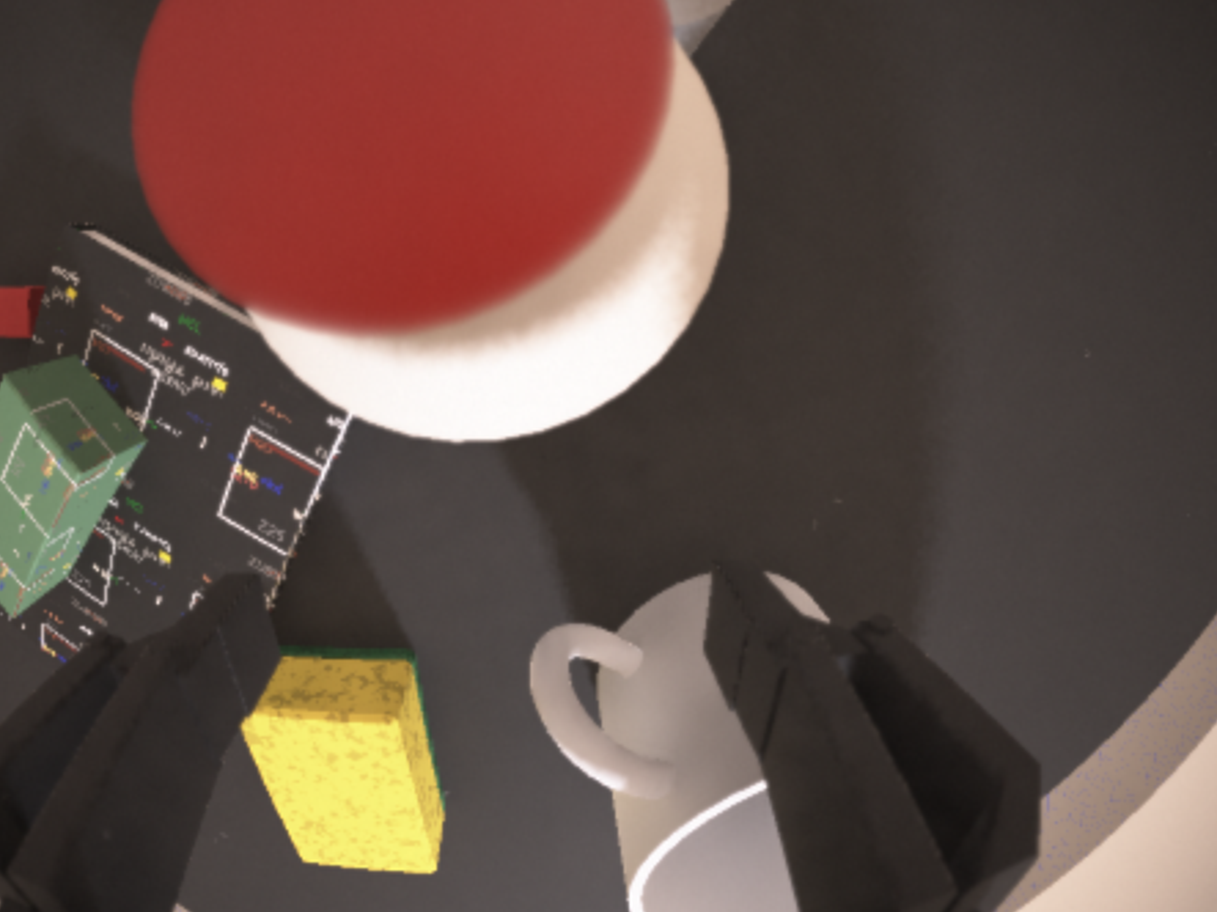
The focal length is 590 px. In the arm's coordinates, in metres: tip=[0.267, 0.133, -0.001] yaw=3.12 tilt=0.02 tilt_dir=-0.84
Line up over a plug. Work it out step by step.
Plug: at (4, 311)
Going straight down, the gripper lands at: (498, 505)
Error right in the image ≈ -0.173 m
Error up in the image ≈ 0.077 m
Image right, in the arm's axes = (cos(yaw), sin(yaw)) = (cos(3.12), sin(3.12)) = (-1.000, 0.022)
Image up, in the arm's axes = (-sin(yaw), cos(yaw)) = (-0.022, -1.000)
Move = error right * image right + error up * image up = -0.173 * (-1.000, 0.022) + 0.077 * (-0.022, -1.000) = (0.171, -0.081) m
New position = tip + move = (0.267, 0.133) + (0.171, -0.081) = (0.438, 0.052) m
Length of the move = sqrt(0.171^2 + (-0.081)^2) = 0.189 m
Lined up to begin with (within 0.02 m)? 0.189 >= 0.02, so no
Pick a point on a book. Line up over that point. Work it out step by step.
Book: at (199, 449)
Going straight down, the gripper lands at: (498, 505)
Error right in the image ≈ -0.089 m
Error up in the image ≈ 0.026 m
Image right, in the arm's axes = (cos(yaw), sin(yaw)) = (cos(3.12), sin(3.12)) = (-1.000, 0.022)
Image up, in the arm's axes = (-sin(yaw), cos(yaw)) = (-0.022, -1.000)
Move = error right * image right + error up * image up = -0.089 * (-1.000, 0.022) + 0.026 * (-0.022, -1.000) = (0.088, -0.028) m
New position = tip + move = (0.267, 0.133) + (0.088, -0.028) = (0.355, 0.105) m
Length of the move = sqrt(0.088^2 + (-0.028)^2) = 0.092 m
Lined up to begin with (within 0.02 m)? 0.092 >= 0.02, so no
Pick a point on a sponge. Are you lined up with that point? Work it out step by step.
Sponge: at (350, 756)
Going straight down, the gripper lands at: (498, 505)
Error right in the image ≈ -0.049 m
Error up in the image ≈ -0.070 m
Image right, in the arm's axes = (cos(yaw), sin(yaw)) = (cos(3.12), sin(3.12)) = (-1.000, 0.022)
Image up, in the arm's axes = (-sin(yaw), cos(yaw)) = (-0.022, -1.000)
Move = error right * image right + error up * image up = -0.049 * (-1.000, 0.022) + (-0.070) * (-0.022, -1.000) = (0.051, 0.069) m
New position = tip + move = (0.267, 0.133) + (0.051, 0.069) = (0.318, 0.202) m
Length of the move = sqrt(0.051^2 + 0.069^2) = 0.086 m
Lined up (within 0.02 m)? 0.086 >= 0.02, so no
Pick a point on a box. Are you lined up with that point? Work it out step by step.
Box: at (39, 479)
Going straight down, the gripper lands at: (498, 505)
Error right in the image ≈ -0.126 m
Error up in the image ≈ 0.028 m
Image right, in the arm's axes = (cos(yaw), sin(yaw)) = (cos(3.12), sin(3.12)) = (-1.000, 0.022)
Image up, in the arm's axes = (-sin(yaw), cos(yaw)) = (-0.022, -1.000)
Move = error right * image right + error up * image up = -0.126 * (-1.000, 0.022) + 0.028 * (-0.022, -1.000) = (0.125, -0.031) m
New position = tip + move = (0.267, 0.133) + (0.125, -0.031) = (0.392, 0.102) m
Length of the move = sqrt(0.125^2 + (-0.031)^2) = 0.129 m
Lined up (within 0.02 m)? 0.129 >= 0.02, so no
